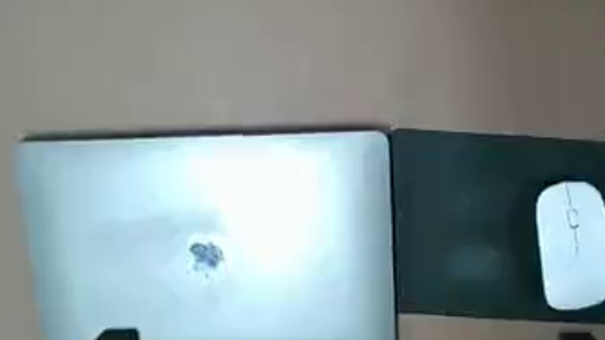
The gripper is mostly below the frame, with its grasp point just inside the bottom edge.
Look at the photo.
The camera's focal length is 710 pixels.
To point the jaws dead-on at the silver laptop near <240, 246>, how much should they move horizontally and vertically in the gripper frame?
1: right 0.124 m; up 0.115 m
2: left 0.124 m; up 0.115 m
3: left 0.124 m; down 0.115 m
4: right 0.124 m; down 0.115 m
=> 3
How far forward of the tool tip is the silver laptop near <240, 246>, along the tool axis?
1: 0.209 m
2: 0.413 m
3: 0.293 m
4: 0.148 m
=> 2
